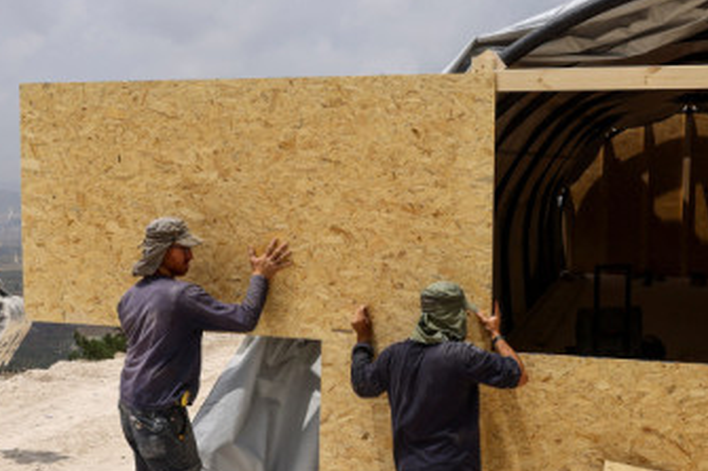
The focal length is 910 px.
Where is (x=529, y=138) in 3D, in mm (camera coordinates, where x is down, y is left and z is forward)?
(-1126, -2037, 10544)

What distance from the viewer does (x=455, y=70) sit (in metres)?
6.62

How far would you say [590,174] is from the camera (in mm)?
17562

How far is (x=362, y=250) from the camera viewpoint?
589 centimetres

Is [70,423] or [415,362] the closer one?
[415,362]

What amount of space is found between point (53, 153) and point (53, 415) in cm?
723

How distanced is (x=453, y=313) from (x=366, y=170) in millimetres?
1150

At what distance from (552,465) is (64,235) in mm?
3800

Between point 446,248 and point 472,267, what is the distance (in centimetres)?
20

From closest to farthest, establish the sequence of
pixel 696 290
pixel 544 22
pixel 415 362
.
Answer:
pixel 415 362 → pixel 544 22 → pixel 696 290

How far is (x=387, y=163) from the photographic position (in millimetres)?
5792

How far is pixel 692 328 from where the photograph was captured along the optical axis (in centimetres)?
1241

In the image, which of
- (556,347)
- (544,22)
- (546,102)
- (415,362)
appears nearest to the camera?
(415,362)

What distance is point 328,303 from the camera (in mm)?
5992

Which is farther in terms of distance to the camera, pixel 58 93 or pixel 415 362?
pixel 58 93

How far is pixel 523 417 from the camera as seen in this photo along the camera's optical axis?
220 inches

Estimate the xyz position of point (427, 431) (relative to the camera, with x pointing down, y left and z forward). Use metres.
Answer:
(1.13, -0.43, 5.20)

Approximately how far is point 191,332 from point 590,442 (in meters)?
2.61

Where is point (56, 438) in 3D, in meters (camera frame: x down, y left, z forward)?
(2.61, 3.82, 11.58)

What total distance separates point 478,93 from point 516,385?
179 cm

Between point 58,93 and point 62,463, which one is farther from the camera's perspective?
point 62,463

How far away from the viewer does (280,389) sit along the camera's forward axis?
22.1ft

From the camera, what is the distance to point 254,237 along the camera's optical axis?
243 inches
